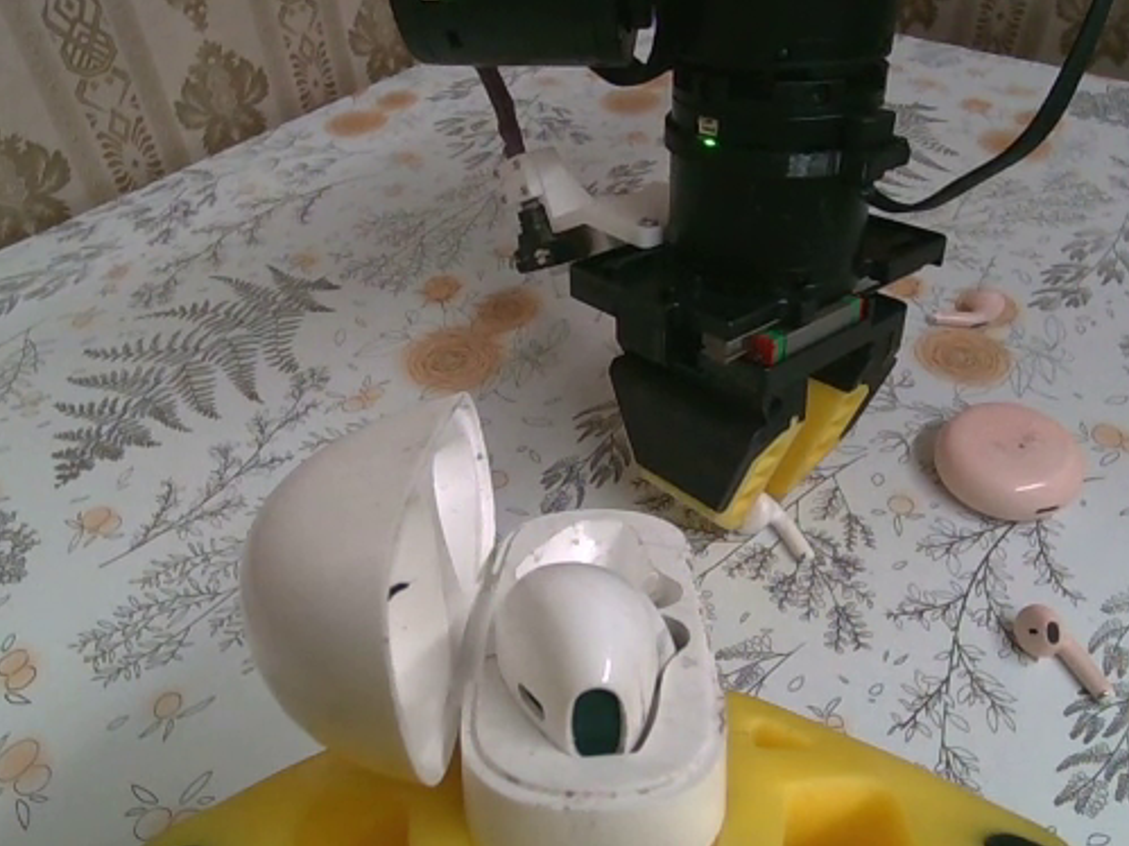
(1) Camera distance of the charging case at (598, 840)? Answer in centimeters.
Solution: Roughly 5.8 centimeters.
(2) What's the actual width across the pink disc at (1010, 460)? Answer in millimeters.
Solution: About 50 millimeters, judging by the image.
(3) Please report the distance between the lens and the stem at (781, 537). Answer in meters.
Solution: 0.308 meters, roughly.
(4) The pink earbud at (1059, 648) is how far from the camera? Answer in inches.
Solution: 10.4 inches from the camera.
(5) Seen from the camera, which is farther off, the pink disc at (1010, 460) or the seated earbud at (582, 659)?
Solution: The pink disc is more distant.
